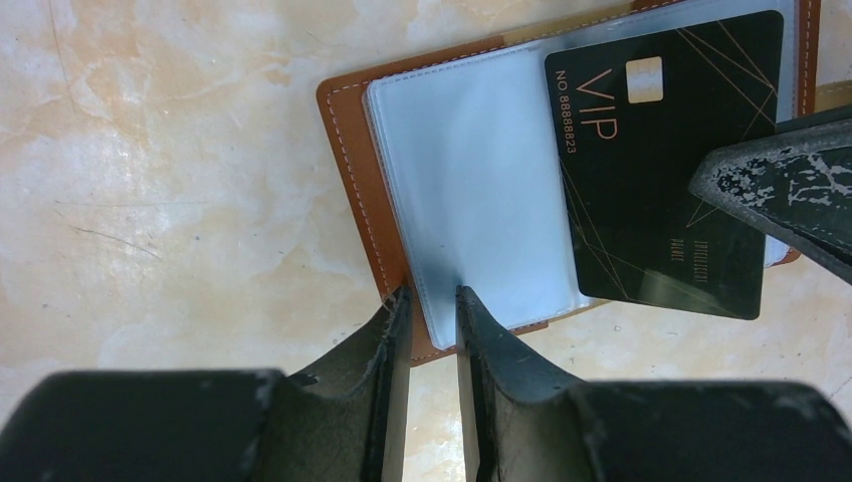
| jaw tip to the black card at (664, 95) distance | 9.1 centimeters |
